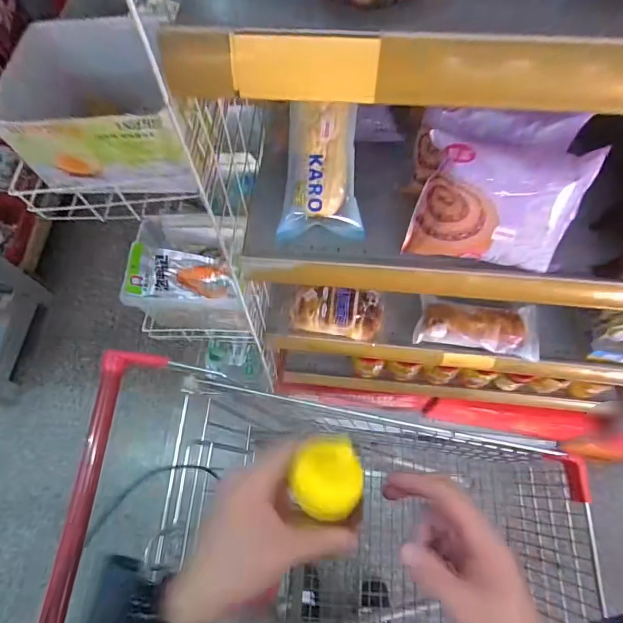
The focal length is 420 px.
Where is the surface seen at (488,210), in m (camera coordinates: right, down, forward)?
(0.189, -0.108, 0.447)

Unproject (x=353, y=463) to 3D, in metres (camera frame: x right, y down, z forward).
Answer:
(0.032, 0.115, 0.316)

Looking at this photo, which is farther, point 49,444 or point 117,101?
point 49,444

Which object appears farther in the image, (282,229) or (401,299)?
(401,299)

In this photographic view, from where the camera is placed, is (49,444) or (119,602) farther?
(49,444)

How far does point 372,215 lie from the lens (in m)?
0.606

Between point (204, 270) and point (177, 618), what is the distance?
1.594ft

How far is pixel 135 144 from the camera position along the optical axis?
1.191ft

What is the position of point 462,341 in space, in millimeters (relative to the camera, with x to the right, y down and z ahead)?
(263, 53, 728)

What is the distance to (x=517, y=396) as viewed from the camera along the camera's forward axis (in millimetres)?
1023

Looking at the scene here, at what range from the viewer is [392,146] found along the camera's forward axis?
1.875ft

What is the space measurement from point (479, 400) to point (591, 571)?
43.2 cm

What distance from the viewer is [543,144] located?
45.1 cm

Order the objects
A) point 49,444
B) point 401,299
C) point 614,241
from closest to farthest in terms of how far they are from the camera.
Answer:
point 614,241 < point 401,299 < point 49,444

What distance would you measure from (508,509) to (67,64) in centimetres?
108.1

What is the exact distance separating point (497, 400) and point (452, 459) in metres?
0.203

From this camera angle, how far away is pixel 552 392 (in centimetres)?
95.5

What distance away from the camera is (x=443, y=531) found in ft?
1.079

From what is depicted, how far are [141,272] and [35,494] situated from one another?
4.380 ft

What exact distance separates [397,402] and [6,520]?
1.392m

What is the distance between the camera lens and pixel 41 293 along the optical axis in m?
1.535

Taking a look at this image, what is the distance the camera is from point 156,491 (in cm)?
56.4

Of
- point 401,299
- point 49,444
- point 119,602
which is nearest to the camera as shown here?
point 119,602
